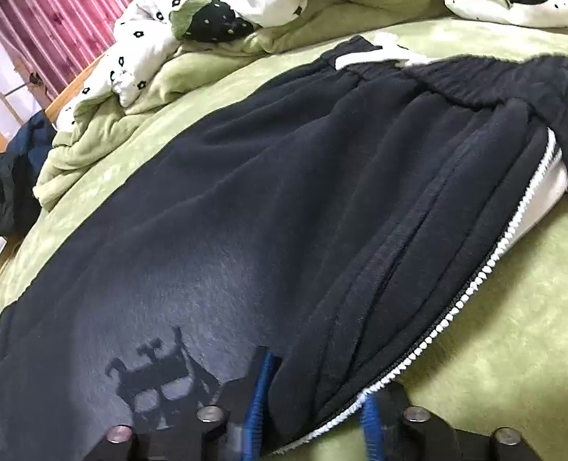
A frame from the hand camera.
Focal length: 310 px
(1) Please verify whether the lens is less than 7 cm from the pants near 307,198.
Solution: No.
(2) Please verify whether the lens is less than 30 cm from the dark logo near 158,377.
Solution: Yes.
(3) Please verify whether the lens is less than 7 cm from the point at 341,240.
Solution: No.
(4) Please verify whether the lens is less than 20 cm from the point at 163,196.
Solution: No.
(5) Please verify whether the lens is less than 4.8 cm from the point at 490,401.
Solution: No.
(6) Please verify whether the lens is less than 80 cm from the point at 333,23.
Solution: Yes.
